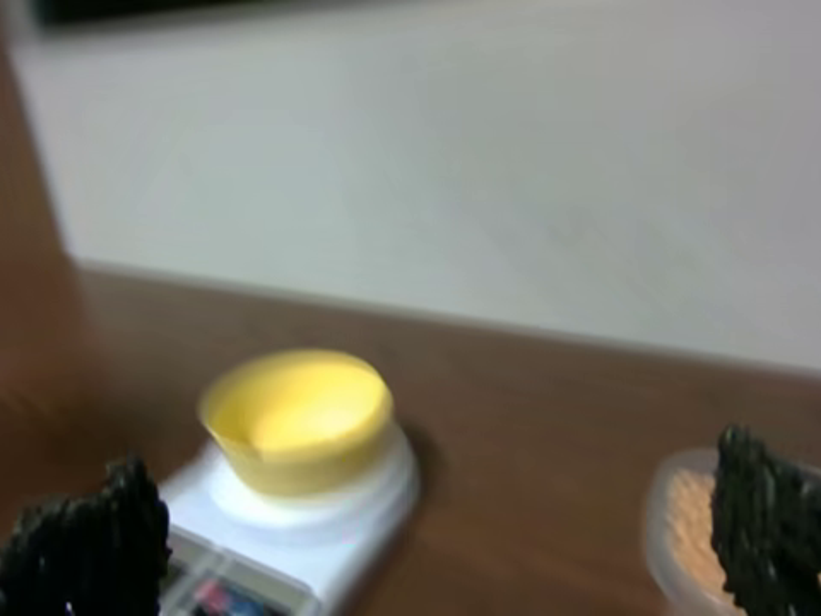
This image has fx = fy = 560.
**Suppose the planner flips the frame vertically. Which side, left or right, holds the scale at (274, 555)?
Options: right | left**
left

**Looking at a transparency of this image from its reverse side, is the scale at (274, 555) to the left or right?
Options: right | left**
right

